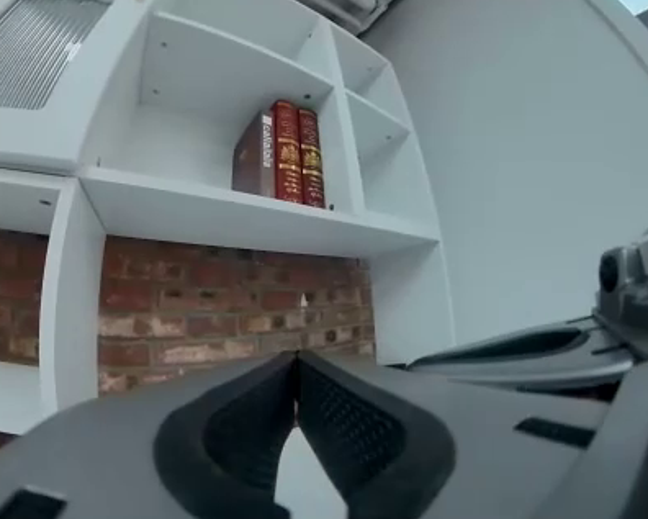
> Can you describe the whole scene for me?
A white shelving unit rises above the camera, with three dark red or brownish books standing together in one compartment and the other visible compartments looking empty. Red brick shows through the open space below, and a plain pale wall is on the right. A grey and black gripper fills the bottom of the view.
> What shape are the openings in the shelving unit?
Roughly rectangular
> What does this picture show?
A robot gripper points toward a white shelving unit that holds a few books, with exposed brick behind its lower part.
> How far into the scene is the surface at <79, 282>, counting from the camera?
about 0.210 m
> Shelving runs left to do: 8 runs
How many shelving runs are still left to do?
There are 8 runs left to do.
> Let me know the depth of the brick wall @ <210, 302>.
about 0.517 m
